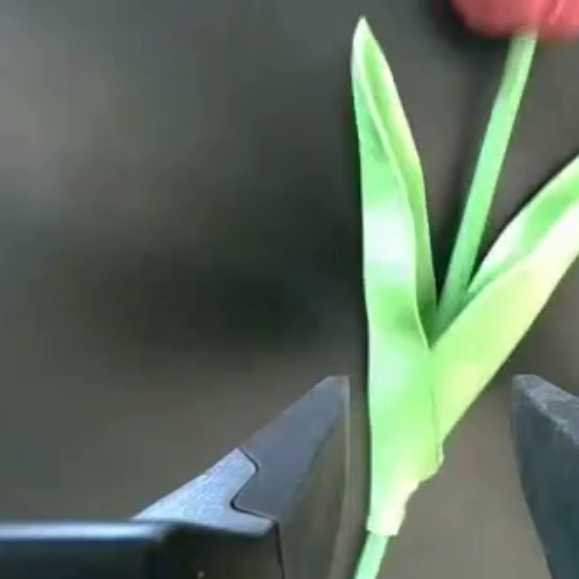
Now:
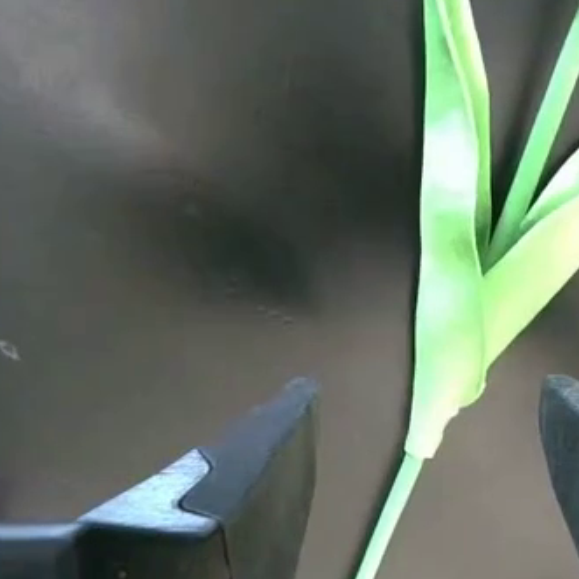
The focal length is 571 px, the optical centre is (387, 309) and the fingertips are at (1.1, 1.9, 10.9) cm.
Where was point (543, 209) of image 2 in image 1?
[482, 280]
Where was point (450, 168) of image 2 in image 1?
[387, 245]
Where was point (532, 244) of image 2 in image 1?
[475, 316]
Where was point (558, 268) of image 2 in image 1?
[504, 337]
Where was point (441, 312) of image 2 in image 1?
[393, 386]
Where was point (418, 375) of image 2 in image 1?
[375, 454]
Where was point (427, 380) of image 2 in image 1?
[385, 456]
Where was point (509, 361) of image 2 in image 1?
[465, 431]
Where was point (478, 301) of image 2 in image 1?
[427, 374]
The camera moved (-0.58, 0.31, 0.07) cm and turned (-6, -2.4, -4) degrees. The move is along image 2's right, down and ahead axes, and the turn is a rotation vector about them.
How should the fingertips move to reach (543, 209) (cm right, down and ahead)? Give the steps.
Match in image 1: (482, 280)
Lens distortion: small
With the camera's turn undone = (482, 280) rotated by (6, 2.4, 4) degrees = (512, 227)
Disparity in x = 512 - 543 = -31 px
Pixels from centre = 512 - 387 = 125 px
Depth = (focal length * move right - pixels from centre * move ahead) / disparity = (571 * (-0.58) - 125 * 0.07) / (-31) = (-331.18 - 8.75) / (-31) = -339.93 / (-31) = 11.0 cm
Right of the camera = (x - centre x) * depth / focal length = (543 - 387) * 11.0 / 571 = 3.0 cm
Down from the camera = (y - centre y) * depth / focal length = (209 - 309) * 11.0 / 571 = -1.9 cm
Offset = (right, down, depth) - fingertips = (3.0, -1.9, 11.0) - (1.1, 1.9, 10.9) = (1.9, -3.8, 0.1) cm
If I closed now, would that point be between the fingertips? no
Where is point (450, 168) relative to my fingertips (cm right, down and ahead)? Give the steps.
Match in image 1: (387, 245)
Lens distortion: small
With the camera's turn undone = (387, 245) rotated by (6, 2.4, 4) degrees = (418, 184)
Disparity in x = 418 - 450 = -32 px
Pixels from centre = 418 - 387 = 31 px
Depth = (focal length * move right - pixels from centre * move ahead) / disparity = (571 * (-0.58) - 31 * 0.07) / (-32) = (-331.18 - 2.17) / (-32) = -333.35 / (-32) = 10.4 cm
Right of the camera = (x - centre x) * depth / focal length = (450 - 387) * 10.4 / 571 = 1.1 cm
Down from the camera = (y - centre y) * depth / focal length = (168 - 309) * 10.4 / 571 = -2.6 cm
Offset = (right, down, depth) - fingertips = (1.1, -2.6, 10.4) - (1.1, 1.9, 10.9) = (0.0, -4.5, -0.5) cm
If I closed now, would that point be between the fingertips? no
